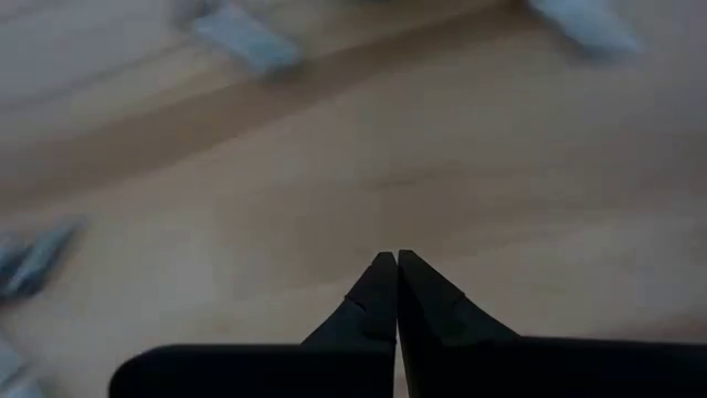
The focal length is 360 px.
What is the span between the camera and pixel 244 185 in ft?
0.523

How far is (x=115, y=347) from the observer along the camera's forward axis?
17.6 centimetres

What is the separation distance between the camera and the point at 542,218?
0.138 metres

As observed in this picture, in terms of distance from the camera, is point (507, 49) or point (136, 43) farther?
point (136, 43)

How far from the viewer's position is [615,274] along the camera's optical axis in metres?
0.134

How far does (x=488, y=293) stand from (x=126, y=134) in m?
0.177

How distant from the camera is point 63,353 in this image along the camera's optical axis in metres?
0.181

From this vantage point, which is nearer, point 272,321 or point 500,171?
point 500,171

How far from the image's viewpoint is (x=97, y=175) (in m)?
0.173

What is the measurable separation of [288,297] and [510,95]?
123mm

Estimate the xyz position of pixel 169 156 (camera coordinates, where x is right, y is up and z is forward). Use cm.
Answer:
(-8.6, 2.0, 16.6)

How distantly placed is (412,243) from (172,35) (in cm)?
14.2

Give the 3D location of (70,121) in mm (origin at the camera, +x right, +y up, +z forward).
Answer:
(-140, 39, 175)

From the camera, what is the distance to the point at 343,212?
15.2 cm

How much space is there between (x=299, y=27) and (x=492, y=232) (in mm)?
116

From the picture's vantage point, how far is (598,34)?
0.431 ft

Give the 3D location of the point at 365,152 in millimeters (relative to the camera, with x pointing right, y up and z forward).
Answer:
(4, 20, 149)

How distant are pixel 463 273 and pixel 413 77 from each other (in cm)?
8.1

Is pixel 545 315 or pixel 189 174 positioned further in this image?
pixel 189 174

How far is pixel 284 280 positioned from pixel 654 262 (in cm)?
14.4

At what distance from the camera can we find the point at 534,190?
0.452 ft
